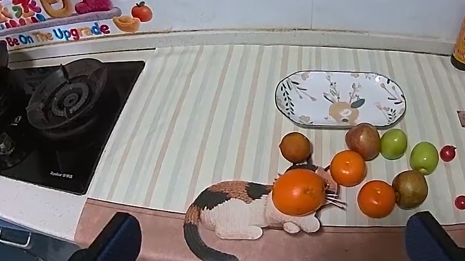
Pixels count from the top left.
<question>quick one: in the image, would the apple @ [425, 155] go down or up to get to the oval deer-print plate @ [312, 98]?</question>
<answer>up</answer>
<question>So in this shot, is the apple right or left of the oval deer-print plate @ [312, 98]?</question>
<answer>right</answer>
